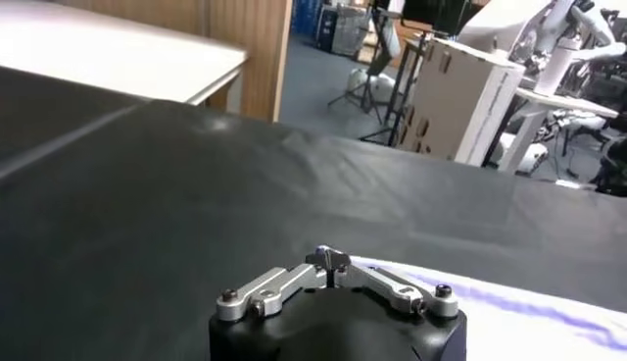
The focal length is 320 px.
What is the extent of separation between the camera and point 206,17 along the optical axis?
1.161m

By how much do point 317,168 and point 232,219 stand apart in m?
0.138

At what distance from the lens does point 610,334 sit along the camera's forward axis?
0.797 feet

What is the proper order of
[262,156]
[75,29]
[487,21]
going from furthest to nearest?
[487,21]
[75,29]
[262,156]

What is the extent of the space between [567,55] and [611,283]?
1.098m

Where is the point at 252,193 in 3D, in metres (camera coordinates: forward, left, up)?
(0.320, 0.061, -0.012)

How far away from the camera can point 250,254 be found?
0.250 m

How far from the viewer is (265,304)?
0.151 metres

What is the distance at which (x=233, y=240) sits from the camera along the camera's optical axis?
0.856 ft

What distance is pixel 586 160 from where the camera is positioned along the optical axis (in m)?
3.188

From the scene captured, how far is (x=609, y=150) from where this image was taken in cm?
176.4

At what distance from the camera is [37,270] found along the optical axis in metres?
0.204

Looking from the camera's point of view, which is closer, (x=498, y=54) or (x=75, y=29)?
(x=75, y=29)

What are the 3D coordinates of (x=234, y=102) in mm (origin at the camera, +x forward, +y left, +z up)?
(1027, 253, 252)

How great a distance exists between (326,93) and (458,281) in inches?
137.54

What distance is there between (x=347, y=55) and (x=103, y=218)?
6.075m

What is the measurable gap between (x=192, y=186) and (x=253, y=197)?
0.194 ft

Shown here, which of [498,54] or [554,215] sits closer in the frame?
[554,215]

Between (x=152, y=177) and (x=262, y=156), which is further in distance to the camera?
(x=262, y=156)

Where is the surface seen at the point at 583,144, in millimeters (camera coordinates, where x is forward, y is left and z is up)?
(3604, -3047, 418)

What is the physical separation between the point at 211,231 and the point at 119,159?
0.143m

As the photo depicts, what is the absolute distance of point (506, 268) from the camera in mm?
297

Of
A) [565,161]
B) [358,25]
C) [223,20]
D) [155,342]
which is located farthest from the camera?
[358,25]
